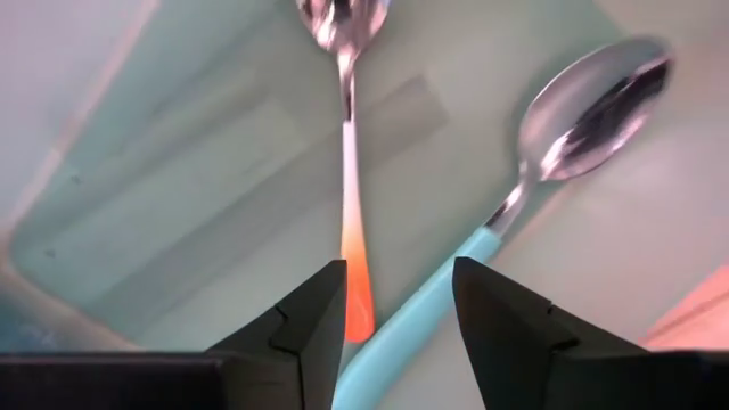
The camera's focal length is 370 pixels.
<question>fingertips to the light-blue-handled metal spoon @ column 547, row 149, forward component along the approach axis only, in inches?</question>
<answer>1.7 inches</answer>
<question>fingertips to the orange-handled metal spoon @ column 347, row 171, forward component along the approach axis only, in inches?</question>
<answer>1.9 inches</answer>
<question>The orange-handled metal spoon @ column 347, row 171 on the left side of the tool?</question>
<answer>yes</answer>
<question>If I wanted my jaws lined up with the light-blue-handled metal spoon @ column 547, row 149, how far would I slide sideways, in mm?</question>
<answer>58 millimeters to the right</answer>
